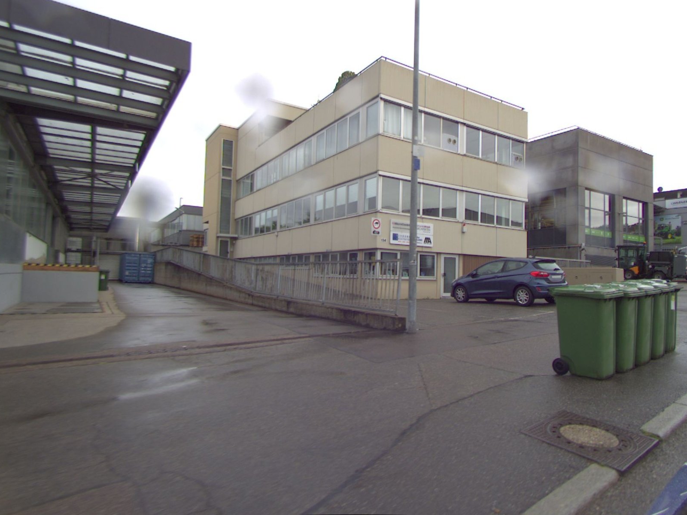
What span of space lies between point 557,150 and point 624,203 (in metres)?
6.22

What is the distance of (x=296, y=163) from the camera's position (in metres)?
26.2

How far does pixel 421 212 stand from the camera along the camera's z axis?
63.6 feet

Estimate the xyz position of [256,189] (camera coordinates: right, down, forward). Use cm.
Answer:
(-655, -490, 3214)

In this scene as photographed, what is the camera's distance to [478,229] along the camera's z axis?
21.2 metres

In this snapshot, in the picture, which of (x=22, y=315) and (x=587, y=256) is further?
(x=587, y=256)

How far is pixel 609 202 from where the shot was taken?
28.0m

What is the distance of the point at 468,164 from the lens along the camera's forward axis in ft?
68.4

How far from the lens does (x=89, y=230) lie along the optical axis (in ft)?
134

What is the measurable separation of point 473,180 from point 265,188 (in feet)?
49.5

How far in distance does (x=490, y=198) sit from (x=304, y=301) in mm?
17145

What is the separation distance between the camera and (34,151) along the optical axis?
14.2 m

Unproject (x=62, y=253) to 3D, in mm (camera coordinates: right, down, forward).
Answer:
(-21254, -301, 32986)

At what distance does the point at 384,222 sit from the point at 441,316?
28.3 ft

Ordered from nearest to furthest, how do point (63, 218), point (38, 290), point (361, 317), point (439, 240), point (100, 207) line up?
point (361, 317) → point (38, 290) → point (439, 240) → point (100, 207) → point (63, 218)

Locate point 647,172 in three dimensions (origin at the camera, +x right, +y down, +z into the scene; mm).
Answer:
(21949, -5925, 30098)

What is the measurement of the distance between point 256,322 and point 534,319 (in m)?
6.29

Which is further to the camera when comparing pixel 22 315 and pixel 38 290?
pixel 38 290

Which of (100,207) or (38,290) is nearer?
(38,290)

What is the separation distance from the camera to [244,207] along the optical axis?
112ft

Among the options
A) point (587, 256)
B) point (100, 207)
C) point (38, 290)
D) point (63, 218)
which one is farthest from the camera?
point (63, 218)

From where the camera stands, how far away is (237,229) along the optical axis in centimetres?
3664

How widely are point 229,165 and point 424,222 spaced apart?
2249cm
